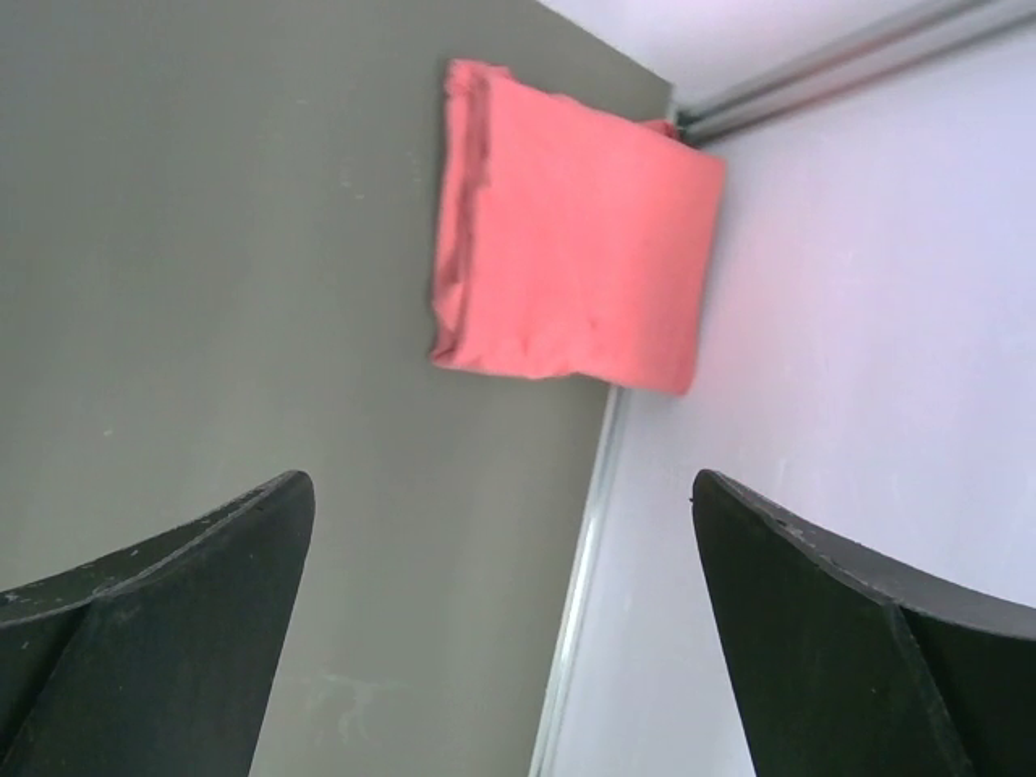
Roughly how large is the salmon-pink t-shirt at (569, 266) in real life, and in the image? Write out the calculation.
Physical span ≈ 19.7 cm
Opposite edges: (558, 376), (587, 108)
Span in pixels = √((587 - 558)² + (376 - 108)²) = 270 px
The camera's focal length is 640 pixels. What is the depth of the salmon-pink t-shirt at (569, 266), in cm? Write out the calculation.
Distance from the camera = focal length × physical span / span in pixels = 640 × 19.7 / 270 = 46.7 cm
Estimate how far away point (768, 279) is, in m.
0.495
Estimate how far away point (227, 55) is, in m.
0.379
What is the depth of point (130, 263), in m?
0.362
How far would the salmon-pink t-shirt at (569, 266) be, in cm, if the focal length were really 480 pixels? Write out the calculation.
Distance from the camera = focal length × physical span / span in pixels = 480 × 19.7 / 270 = 35.0 cm
